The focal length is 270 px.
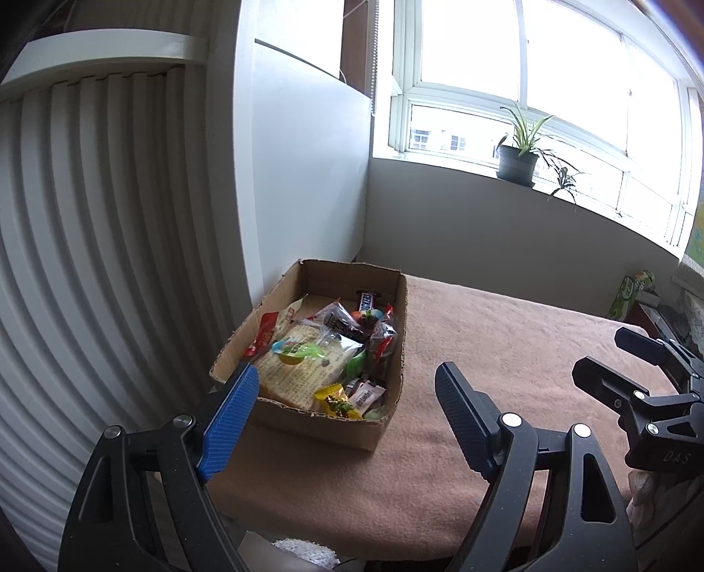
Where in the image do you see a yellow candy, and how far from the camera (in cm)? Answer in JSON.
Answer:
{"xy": [337, 398], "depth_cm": 22.8}

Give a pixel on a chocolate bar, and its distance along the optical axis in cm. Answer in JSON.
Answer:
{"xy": [366, 302], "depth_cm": 38.5}

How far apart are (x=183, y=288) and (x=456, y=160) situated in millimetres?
1505

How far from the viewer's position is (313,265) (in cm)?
41.5

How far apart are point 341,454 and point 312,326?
5.86 inches

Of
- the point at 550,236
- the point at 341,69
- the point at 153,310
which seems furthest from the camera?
the point at 550,236

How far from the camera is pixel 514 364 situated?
31.6 centimetres

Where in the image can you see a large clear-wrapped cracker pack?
[299, 374]

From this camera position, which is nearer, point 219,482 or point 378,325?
point 219,482

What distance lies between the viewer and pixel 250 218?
0.30 m

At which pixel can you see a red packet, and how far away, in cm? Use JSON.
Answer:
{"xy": [264, 332], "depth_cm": 25.6}

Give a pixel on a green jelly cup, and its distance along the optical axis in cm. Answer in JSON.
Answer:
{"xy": [356, 364], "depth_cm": 27.1}

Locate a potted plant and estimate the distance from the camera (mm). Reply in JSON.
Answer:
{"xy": [517, 159], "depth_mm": 649}

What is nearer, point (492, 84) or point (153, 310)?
point (153, 310)

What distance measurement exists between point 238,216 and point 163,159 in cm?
15.0

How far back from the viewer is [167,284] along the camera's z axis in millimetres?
331

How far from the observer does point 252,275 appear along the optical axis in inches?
12.86

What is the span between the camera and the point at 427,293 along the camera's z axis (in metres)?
0.46

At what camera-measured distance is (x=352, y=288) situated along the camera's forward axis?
0.42 m

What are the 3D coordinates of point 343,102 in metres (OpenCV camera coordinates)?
(-0.007, -0.420, 0.495)

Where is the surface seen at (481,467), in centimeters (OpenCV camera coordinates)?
(4.0, 5.2, 6.0)

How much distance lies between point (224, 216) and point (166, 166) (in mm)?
124

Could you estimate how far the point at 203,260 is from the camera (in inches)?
12.88
